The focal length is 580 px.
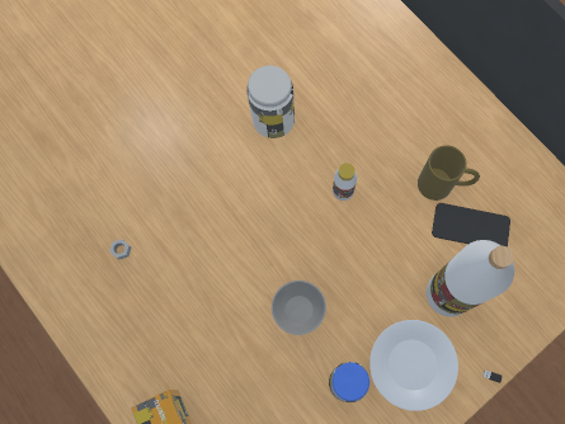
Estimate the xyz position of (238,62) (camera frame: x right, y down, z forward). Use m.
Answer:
(-0.092, -0.314, 1.233)

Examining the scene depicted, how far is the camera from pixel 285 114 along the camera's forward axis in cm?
109.3

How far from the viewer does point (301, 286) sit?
3.486ft

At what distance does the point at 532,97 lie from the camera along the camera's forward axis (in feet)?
3.570

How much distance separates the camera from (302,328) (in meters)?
1.048

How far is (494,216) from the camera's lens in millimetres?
1101

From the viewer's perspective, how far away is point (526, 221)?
3.620 ft

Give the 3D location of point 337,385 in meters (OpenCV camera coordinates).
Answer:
(0.090, 0.284, 0.931)

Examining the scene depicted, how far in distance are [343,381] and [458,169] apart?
0.449m

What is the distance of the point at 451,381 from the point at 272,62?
0.734 metres

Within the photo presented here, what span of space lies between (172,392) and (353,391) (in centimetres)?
30.6

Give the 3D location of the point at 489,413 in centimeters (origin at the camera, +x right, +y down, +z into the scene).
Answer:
(67.1, 65.3, 180.4)

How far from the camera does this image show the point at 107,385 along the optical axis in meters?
1.046

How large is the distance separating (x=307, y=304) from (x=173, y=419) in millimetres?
306

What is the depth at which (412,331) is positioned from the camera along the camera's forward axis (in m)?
1.039

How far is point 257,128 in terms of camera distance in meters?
1.165
